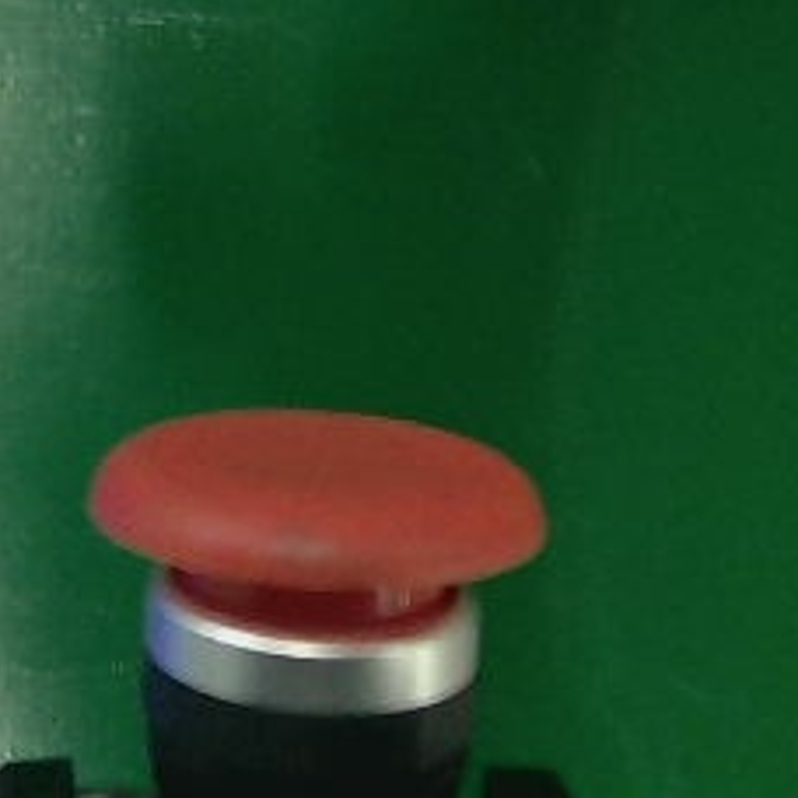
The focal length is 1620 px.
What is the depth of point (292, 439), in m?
0.15
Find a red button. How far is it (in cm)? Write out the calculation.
Position in the image: (316, 498)
Endpoints: (99, 467), (544, 543)
Size in the image = √((544 − 99)² + (543 − 467)²) = 451 px
Real size ≈ 4.0 cm
Depth = focal length × real size / size in the image = 1620 × 4.0 / 451 = 14.4 cm
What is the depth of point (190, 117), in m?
0.27
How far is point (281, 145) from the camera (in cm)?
26.8
